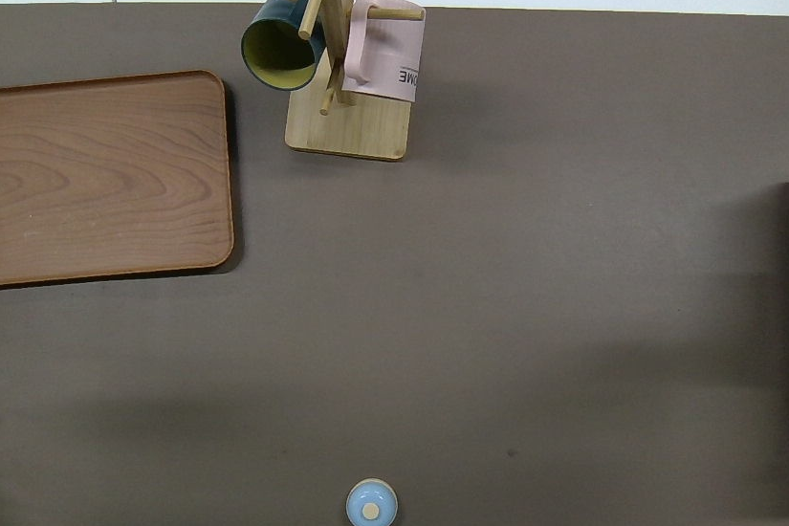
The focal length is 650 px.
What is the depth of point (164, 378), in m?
0.844
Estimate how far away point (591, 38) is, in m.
0.884
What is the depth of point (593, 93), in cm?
88.0
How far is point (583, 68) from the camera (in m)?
0.883
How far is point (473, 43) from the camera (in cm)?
88.2
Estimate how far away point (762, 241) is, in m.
0.860
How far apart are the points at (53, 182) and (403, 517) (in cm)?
63.3
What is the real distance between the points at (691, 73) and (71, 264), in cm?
86.3
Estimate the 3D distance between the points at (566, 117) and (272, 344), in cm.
49.6
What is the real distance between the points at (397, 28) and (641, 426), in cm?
57.0
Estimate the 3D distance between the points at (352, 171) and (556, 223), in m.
0.280
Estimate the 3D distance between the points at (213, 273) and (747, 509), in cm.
75.4
